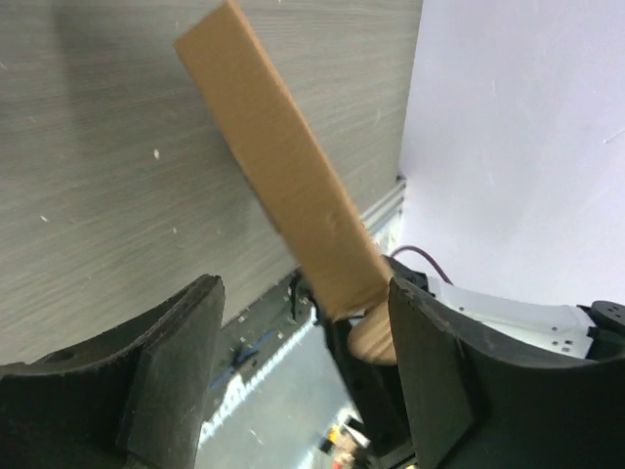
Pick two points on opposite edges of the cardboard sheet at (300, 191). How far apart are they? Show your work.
Real size ≈ 15.4 cm
Edges: (201, 20), (367, 307)
Apparent size = √((367 - 201)² + (307 - 20)²) = 332 px
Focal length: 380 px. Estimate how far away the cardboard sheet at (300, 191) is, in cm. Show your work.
Depth = focal length · real size / apparent size = 380 · 15.4 / 332 = 17.6 cm
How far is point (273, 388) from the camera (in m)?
0.532
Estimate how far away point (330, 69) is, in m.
0.420
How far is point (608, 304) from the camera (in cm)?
46.6
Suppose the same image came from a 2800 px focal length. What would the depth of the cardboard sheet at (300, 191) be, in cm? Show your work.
Depth = focal length · real size / apparent size = 2800 · 15.4 / 332 = 129.9 cm
